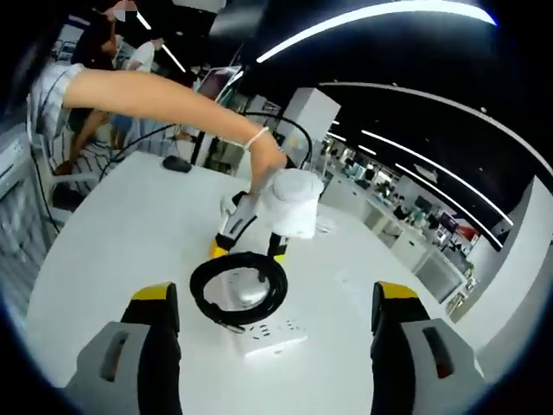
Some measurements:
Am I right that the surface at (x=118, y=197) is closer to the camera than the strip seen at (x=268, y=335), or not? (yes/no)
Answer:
No.
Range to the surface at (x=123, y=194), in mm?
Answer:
298 millimetres.
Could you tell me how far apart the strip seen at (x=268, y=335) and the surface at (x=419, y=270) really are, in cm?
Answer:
143.4 centimetres.
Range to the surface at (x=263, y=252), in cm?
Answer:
37.4 centimetres.
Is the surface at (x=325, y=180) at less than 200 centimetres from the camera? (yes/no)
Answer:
No.
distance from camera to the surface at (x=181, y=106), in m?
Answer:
0.196 metres.
